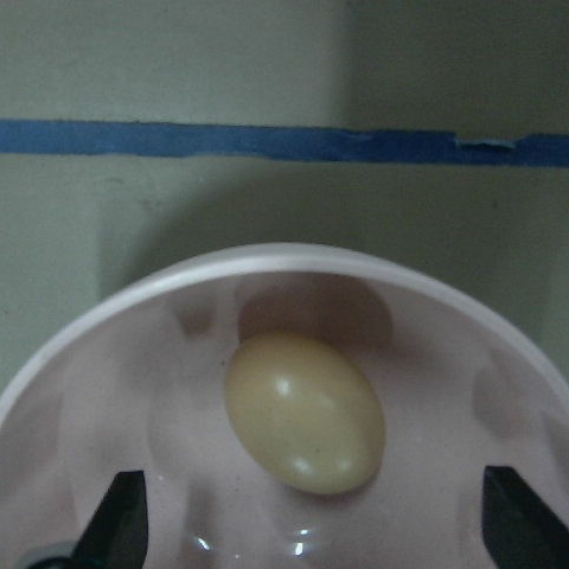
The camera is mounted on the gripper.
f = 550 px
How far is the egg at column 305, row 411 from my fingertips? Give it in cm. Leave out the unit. 2.2
